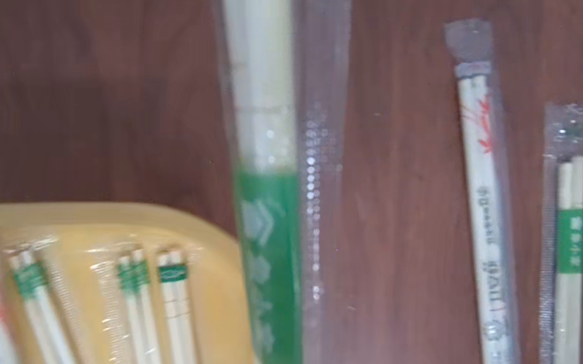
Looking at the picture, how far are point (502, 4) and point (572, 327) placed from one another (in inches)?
5.31

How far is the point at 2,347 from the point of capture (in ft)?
0.597

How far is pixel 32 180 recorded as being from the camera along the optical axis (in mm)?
195

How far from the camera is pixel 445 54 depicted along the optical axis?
0.208 meters

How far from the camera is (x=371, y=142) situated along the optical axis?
206 millimetres

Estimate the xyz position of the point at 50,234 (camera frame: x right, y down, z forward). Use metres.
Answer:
(-0.093, 0.020, 0.190)

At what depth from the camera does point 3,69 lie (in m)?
0.194

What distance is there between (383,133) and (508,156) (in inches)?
2.17

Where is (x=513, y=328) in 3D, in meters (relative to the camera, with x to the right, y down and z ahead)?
(0.098, 0.061, 0.211)

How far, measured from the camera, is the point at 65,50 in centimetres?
19.6

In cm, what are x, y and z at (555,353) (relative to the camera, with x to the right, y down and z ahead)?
(11.9, 7.3, 21.3)

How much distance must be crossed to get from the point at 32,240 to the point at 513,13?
0.212 meters

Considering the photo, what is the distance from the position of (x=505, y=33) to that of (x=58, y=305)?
211mm

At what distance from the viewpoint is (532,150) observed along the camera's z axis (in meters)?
0.212

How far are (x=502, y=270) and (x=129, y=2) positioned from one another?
0.605 feet

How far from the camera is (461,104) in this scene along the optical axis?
0.677ft

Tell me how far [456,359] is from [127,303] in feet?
0.467

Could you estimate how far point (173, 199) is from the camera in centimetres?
19.8
